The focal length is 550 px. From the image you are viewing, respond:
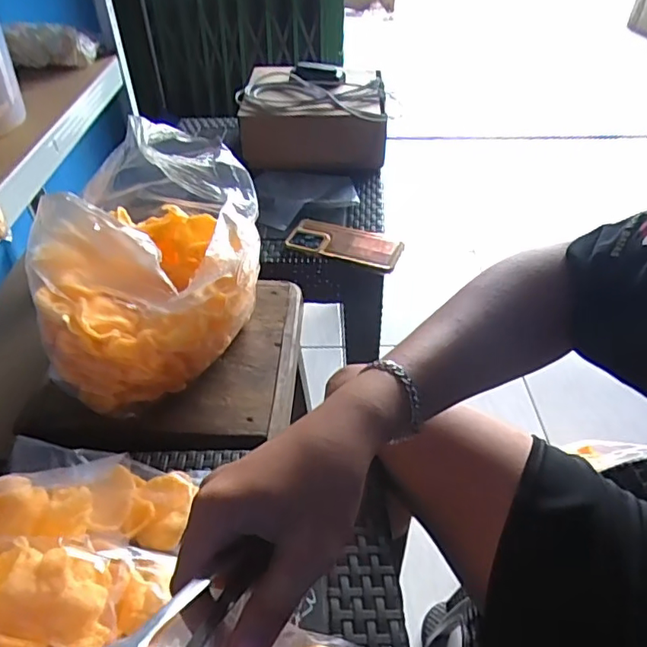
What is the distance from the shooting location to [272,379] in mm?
628

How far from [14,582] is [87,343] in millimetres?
224

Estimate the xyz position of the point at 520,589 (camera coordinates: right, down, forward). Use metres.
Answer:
(0.153, 0.207, 0.429)

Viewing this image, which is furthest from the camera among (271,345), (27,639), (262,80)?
(262,80)

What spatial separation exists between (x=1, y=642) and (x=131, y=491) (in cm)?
14.7

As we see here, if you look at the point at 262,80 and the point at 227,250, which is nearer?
the point at 227,250

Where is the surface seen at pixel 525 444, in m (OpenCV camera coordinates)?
(0.187, 0.112, 0.510)

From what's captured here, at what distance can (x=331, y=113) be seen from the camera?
0.94m

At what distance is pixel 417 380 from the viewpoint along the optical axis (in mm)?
310

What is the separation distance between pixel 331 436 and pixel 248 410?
328 mm

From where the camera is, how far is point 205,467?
543mm

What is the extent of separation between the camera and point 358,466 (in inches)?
10.81

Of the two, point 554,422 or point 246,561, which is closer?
point 246,561

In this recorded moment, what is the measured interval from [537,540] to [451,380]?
198mm

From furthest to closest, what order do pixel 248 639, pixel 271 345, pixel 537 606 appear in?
pixel 271 345 > pixel 537 606 > pixel 248 639

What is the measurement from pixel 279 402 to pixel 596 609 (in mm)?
344

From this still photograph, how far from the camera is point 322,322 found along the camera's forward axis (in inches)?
49.00

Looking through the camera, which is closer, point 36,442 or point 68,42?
point 36,442

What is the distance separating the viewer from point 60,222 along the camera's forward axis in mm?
514

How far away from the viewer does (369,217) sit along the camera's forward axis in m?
0.90

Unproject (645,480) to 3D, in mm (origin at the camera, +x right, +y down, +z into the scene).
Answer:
(315, 154, 538)

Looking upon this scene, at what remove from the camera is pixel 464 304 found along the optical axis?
0.36 m

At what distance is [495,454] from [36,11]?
1092mm
